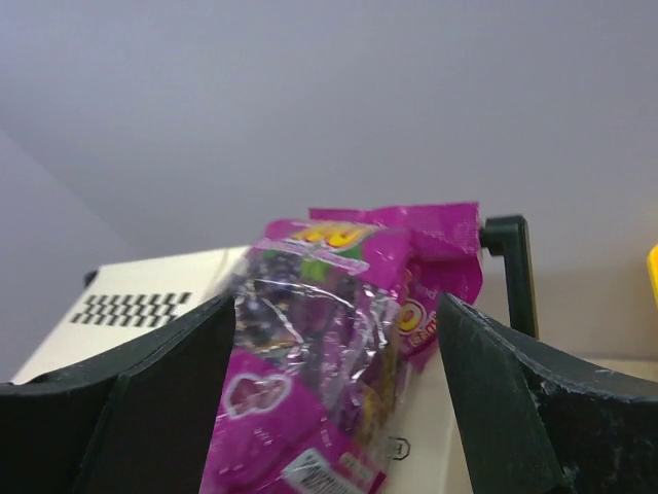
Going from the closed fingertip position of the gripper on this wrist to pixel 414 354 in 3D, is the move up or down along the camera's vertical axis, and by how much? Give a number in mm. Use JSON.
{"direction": "down", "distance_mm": 30}

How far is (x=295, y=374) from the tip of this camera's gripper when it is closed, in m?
0.04

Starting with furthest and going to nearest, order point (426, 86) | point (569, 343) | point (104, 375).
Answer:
point (569, 343), point (426, 86), point (104, 375)

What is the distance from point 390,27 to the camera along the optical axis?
1.126ft

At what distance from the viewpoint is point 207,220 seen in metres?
0.64

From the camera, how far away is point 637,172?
14.18 inches

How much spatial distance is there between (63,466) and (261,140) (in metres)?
0.46

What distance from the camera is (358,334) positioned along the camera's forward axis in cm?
16.2

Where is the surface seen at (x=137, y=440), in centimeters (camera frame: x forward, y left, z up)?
(7.8, 3.9, -3.6)

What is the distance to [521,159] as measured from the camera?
392 millimetres

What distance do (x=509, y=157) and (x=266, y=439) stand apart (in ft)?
1.16

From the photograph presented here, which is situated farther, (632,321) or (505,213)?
(632,321)

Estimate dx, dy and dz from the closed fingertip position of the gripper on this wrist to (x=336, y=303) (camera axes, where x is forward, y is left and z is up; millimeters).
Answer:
(27, -1, -4)

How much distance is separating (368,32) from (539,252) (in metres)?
0.31

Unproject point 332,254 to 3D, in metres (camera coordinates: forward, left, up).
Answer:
(0.195, 0.002, -0.001)

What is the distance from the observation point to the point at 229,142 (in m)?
0.51

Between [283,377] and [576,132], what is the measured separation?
34.0 cm

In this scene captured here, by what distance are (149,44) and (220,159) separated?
0.492 ft

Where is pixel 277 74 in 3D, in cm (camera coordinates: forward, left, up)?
(41.4, 6.2, 18.4)

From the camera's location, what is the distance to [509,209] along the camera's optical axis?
1.451 ft

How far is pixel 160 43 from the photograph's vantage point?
43.2 cm

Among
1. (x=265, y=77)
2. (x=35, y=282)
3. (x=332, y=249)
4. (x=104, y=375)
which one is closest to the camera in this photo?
(x=104, y=375)

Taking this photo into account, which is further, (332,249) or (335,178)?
(335,178)

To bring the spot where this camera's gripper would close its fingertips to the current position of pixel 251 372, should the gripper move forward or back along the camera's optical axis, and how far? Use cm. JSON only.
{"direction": "forward", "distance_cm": 2.0}

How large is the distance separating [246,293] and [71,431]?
142 millimetres

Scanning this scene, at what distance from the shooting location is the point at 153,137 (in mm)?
542

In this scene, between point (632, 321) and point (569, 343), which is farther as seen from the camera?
point (569, 343)
